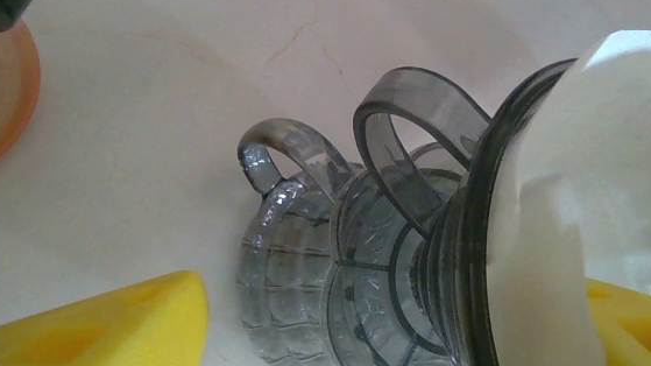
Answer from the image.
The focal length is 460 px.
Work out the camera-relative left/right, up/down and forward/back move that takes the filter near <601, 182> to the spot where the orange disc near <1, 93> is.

Left by 21.5 centimeters; up by 2.8 centimeters; forward by 6.5 centimeters

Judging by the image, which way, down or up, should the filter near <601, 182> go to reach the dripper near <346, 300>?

Down

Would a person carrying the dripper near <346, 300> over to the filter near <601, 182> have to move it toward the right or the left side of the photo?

Right

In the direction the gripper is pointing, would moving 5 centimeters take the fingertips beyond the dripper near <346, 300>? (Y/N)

Y

